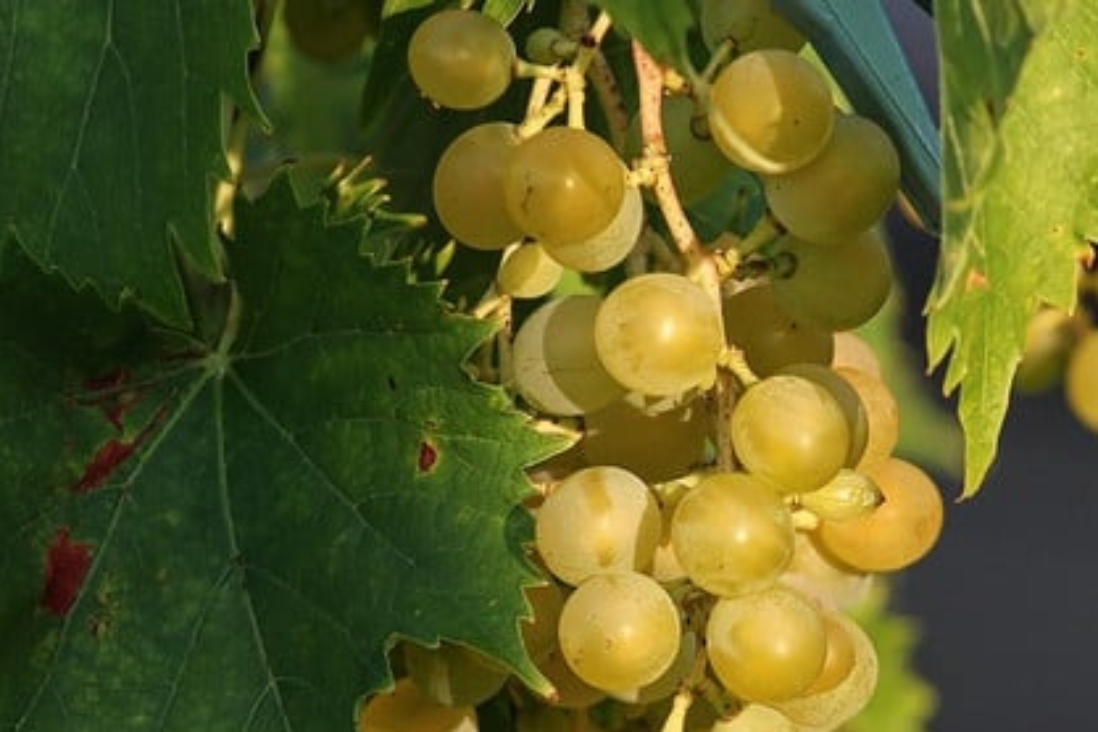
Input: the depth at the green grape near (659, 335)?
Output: It's about 48.9 centimeters away.
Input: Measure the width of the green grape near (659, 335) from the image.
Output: roughly 1.6 centimeters
